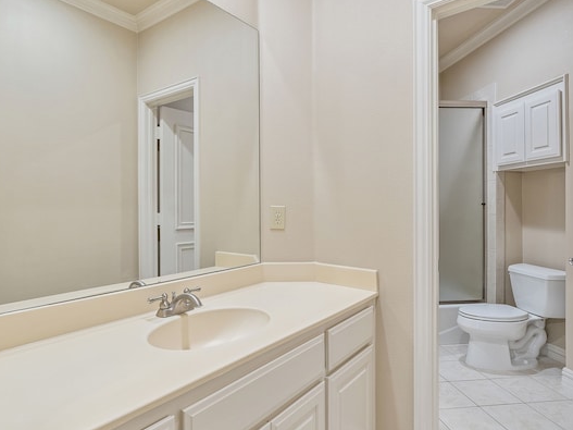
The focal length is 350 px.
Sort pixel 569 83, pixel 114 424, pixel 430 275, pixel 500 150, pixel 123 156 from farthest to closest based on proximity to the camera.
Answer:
1. pixel 500 150
2. pixel 569 83
3. pixel 430 275
4. pixel 123 156
5. pixel 114 424

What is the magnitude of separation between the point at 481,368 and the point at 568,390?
1.54ft

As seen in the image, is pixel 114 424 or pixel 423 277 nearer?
pixel 114 424

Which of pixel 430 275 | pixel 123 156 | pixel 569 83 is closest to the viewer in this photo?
pixel 123 156

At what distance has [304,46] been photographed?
182 centimetres

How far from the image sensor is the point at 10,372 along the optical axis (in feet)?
2.52

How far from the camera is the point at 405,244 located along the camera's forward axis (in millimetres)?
1572

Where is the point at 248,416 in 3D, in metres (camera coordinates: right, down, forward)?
(-0.10, 0.53, 0.92)

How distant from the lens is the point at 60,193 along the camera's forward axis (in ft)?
3.46

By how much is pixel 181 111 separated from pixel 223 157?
30 centimetres

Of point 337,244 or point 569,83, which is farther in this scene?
point 569,83

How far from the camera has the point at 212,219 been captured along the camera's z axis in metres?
1.61

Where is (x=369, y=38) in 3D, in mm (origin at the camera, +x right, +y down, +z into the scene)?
(387, -834, 1656)

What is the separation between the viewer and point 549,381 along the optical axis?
2387mm

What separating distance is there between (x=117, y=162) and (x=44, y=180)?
252 millimetres

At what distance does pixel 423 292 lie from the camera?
5.03ft

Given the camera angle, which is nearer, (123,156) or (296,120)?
(123,156)

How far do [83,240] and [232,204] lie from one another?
72 cm

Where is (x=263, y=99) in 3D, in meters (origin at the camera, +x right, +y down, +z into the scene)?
(-0.12, -0.60, 1.79)

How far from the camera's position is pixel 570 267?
231 centimetres

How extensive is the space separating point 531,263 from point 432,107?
211 centimetres

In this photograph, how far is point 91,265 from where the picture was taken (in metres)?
1.13

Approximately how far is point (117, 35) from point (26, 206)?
0.68 metres
